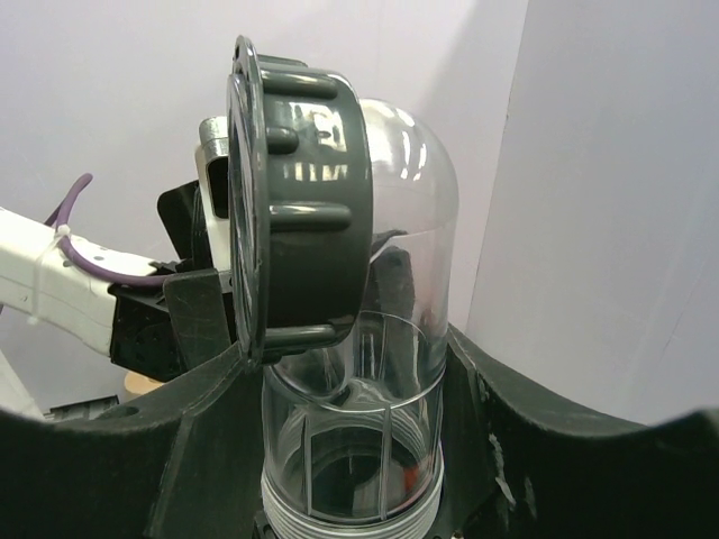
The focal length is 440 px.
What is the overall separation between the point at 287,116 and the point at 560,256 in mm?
818

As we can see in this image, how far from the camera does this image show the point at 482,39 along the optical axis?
0.80 metres

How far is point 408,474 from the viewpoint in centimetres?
11.3

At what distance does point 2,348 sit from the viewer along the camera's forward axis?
64.8 cm

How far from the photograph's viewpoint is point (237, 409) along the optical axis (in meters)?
0.10

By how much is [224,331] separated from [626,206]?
0.71 meters

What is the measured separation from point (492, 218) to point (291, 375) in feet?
2.96

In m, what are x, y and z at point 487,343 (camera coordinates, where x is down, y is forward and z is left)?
(0.155, 0.995, -0.287)

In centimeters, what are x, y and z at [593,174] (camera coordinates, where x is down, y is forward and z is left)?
(-16.7, 73.3, -39.1)

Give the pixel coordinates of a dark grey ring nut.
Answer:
[303, 201]

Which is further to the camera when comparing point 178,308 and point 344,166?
point 178,308

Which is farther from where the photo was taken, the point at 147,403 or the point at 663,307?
the point at 663,307

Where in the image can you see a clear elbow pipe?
[404,213]

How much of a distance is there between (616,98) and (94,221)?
818 mm

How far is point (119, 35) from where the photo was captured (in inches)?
22.54

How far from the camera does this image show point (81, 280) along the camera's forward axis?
292mm

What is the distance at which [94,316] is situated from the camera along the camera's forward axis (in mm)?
295

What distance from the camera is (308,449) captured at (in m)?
0.11

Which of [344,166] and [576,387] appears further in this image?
[576,387]
